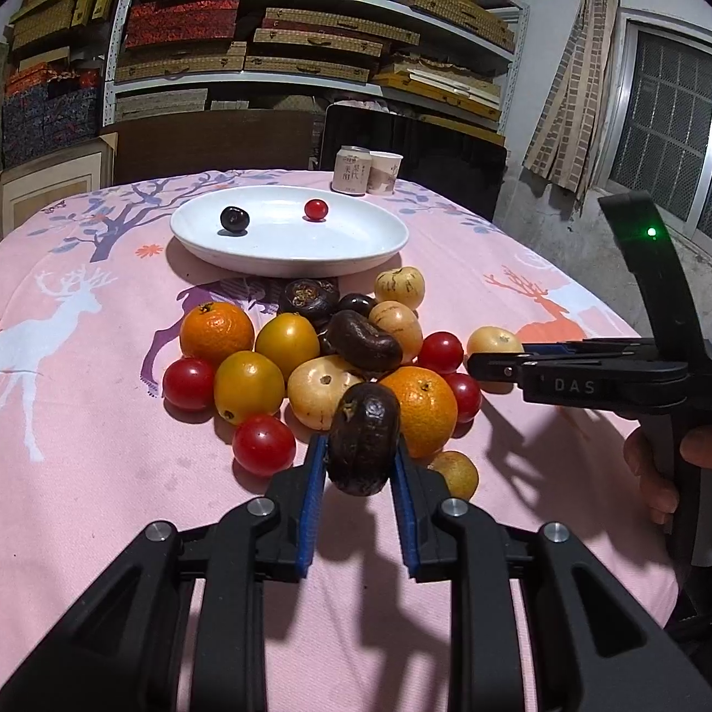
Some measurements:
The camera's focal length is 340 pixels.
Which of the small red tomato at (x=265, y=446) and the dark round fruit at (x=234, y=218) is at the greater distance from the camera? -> The dark round fruit is deeper.
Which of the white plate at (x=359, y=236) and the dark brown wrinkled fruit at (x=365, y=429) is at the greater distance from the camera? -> The white plate is deeper.
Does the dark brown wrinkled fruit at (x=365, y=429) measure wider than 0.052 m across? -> No
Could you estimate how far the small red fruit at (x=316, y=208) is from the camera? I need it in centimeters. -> Approximately 39.0 cm.
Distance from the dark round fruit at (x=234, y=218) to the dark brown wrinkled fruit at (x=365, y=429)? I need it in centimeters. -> Looks like 30.1 cm.
